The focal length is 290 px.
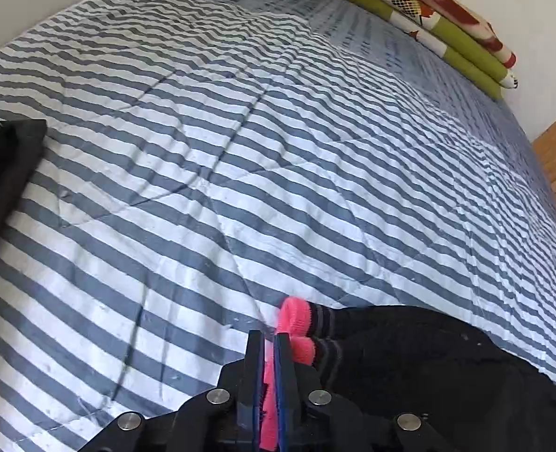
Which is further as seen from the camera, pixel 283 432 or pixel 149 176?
pixel 149 176

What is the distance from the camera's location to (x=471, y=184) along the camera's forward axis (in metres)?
0.334

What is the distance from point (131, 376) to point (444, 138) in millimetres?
461

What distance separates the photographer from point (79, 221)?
0.152 m

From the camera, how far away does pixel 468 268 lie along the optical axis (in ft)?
0.801

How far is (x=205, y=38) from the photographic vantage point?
306mm

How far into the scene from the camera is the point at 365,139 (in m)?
0.286

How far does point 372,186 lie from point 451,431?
0.211 meters

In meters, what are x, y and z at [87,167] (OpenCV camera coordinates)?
(-0.134, -0.046, 0.172)

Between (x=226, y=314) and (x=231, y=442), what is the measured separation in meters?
0.099

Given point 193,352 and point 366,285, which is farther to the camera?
point 366,285

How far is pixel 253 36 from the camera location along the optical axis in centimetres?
34.1

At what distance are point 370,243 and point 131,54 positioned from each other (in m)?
0.314

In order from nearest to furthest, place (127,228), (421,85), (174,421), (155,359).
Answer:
1. (174,421)
2. (155,359)
3. (127,228)
4. (421,85)

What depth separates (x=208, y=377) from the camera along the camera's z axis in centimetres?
13.5

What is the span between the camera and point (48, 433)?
8.7 centimetres

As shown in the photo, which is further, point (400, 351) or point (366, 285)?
point (366, 285)

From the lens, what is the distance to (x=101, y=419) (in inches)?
4.12

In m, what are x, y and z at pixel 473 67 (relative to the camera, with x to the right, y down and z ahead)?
(0.740, -0.634, 0.794)

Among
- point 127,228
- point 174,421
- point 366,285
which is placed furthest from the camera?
point 366,285

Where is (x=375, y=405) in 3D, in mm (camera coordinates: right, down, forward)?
(57, 99, 134)

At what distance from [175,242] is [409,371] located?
16.3 cm

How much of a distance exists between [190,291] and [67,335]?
3.08 inches
